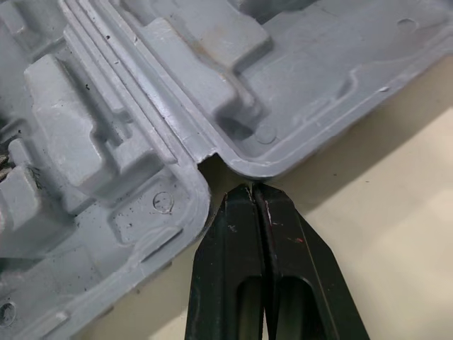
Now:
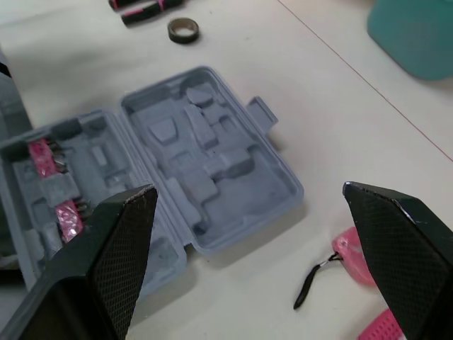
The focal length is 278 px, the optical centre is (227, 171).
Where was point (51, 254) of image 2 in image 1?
out of view
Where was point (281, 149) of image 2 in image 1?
out of view
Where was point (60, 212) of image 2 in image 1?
out of view
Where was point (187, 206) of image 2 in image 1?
[199, 75]
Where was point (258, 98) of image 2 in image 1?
out of view
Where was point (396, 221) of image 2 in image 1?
on the gripper
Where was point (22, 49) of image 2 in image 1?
out of view
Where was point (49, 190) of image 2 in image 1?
out of view
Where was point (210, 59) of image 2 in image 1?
out of view
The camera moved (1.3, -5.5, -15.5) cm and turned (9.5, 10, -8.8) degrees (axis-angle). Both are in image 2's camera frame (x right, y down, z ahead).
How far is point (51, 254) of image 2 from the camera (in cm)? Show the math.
Match in image 1: out of view, so can't triangulate
Estimated depth: about 23.7 cm
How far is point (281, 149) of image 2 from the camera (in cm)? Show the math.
Match in image 1: out of view, so can't triangulate
Estimated depth: about 31.6 cm
